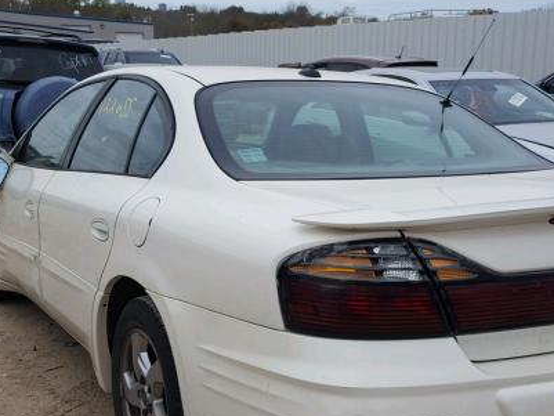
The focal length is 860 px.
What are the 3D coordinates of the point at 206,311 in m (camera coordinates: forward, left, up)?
(2.66, 0.22, -0.32)

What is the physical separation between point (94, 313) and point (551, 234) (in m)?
1.87

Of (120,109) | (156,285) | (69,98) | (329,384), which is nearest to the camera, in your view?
(329,384)

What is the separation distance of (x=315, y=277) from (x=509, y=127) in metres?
5.49

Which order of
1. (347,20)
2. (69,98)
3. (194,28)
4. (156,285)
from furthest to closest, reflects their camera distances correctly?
1. (194,28)
2. (347,20)
3. (69,98)
4. (156,285)

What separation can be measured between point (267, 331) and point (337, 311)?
224 millimetres

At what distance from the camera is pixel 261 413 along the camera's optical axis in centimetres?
242

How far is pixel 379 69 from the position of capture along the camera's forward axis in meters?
9.07

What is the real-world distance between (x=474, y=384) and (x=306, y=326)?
487 millimetres

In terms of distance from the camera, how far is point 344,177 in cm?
306

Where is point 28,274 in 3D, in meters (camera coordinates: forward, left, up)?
(4.50, 1.28, -0.34)

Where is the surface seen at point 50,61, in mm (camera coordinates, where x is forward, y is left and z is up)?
(8332, 2132, 1377)

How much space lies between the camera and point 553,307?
2459 millimetres

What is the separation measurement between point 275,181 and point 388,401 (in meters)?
0.95

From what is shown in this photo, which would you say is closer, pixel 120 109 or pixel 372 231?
pixel 372 231

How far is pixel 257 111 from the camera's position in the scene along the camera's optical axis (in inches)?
134

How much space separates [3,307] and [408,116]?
3256 millimetres

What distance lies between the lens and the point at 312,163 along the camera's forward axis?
3209 millimetres

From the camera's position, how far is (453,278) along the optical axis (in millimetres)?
2363

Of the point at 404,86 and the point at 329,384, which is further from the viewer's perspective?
the point at 404,86

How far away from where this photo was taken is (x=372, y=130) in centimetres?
361

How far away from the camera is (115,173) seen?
11.9 ft

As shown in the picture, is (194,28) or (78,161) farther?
(194,28)
